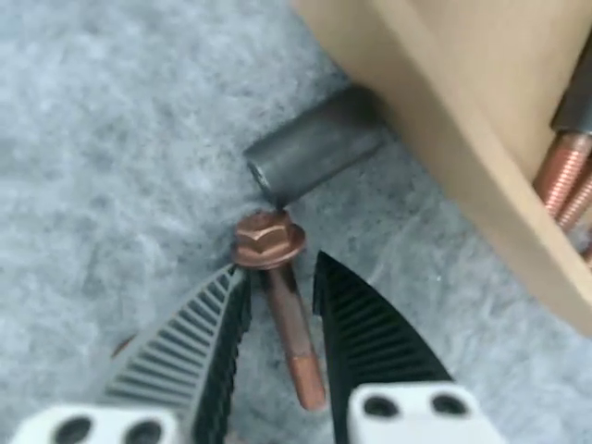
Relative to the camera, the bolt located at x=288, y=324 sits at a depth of 124 mm.
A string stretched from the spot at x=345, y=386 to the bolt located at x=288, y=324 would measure 44 mm.
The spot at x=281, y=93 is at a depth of 119 mm.
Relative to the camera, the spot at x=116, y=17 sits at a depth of 106 mm.
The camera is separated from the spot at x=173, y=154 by 118 mm.
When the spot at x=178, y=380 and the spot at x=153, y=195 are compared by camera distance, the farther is the spot at x=153, y=195.
